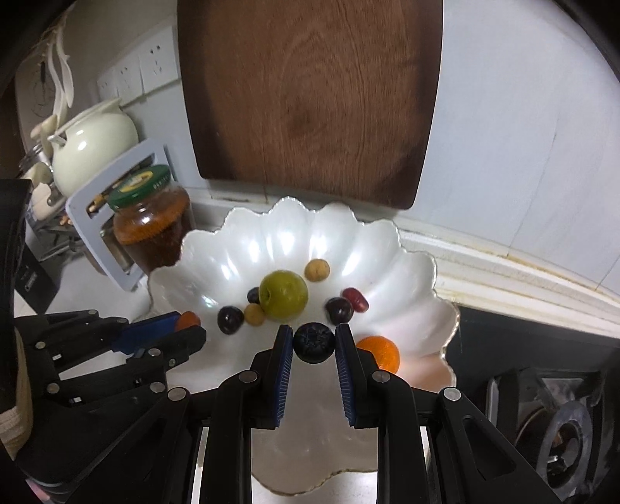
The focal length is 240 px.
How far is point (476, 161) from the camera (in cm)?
18.5
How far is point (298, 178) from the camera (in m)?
0.240
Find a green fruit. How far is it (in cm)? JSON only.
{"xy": [283, 295], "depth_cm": 21.5}
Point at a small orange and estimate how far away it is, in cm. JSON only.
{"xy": [381, 352], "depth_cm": 17.5}
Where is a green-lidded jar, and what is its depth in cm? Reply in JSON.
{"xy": [151, 221], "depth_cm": 20.3}
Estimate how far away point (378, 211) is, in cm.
27.4
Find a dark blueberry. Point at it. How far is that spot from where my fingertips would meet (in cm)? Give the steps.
Where the fingertips would meet: at (315, 332), depth ≈ 12.9 cm
Dark blueberry: at (314, 343), depth ≈ 11.5 cm
Forward = object depth - fingertip depth = 11.5 - 12.9 = -1.4 cm
Right of the fingertips ≈ -0.1 cm
Down from the fingertips ≈ 0.2 cm
Distance = sqrt(forward^2 + right^2 + down^2) = sqrt((-1.4)^2 + (-0.1)^2 + 0.2^2) = 1.4 cm
